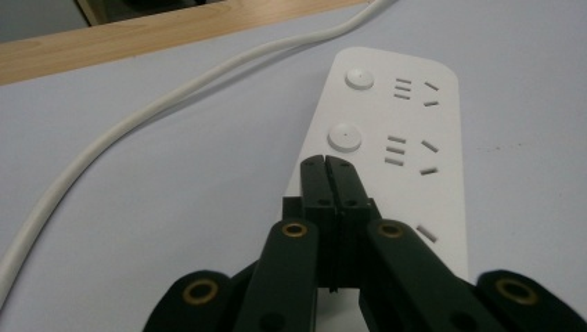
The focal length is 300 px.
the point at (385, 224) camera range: 7.3 centimeters.
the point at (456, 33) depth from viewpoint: 24.1 centimeters.
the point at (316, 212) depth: 7.8 centimeters.
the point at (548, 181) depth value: 15.7 centimeters.
